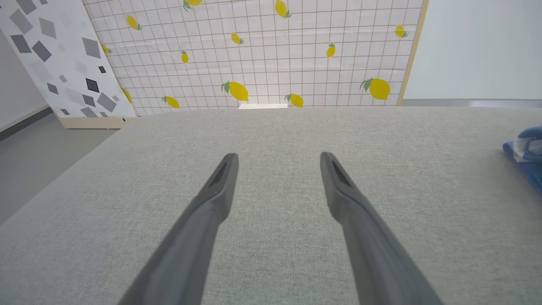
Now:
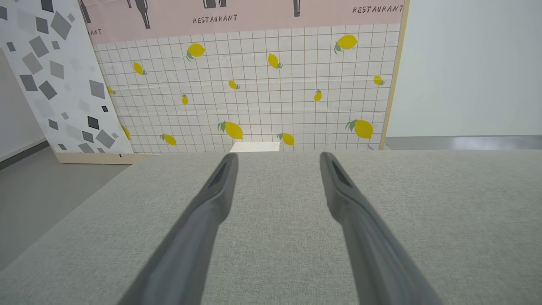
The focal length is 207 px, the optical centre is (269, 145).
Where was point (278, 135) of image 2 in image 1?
[286, 97]
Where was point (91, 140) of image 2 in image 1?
[93, 104]
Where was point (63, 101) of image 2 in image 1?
[59, 62]
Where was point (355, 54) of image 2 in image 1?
[376, 1]
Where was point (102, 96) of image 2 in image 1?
[98, 56]
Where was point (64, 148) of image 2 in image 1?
[67, 113]
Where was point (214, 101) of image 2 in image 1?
[216, 59]
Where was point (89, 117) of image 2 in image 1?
[87, 80]
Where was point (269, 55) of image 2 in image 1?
[276, 1]
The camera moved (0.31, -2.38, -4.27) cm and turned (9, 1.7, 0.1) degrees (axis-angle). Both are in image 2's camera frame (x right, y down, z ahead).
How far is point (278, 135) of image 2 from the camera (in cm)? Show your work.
Match in image 1: (286, 97)
Lens distortion: small
Without the rotation = (286, 97) rotated by (-9, -1.7, -0.1) degrees = (279, 130)
Disparity in y = 130 - 135 = -5 px, too small to triangulate
Depth: about 97.8 cm
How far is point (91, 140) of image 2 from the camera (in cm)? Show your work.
Match in image 1: (93, 104)
Lens distortion: too large to triangulate
Depth: about 115.8 cm
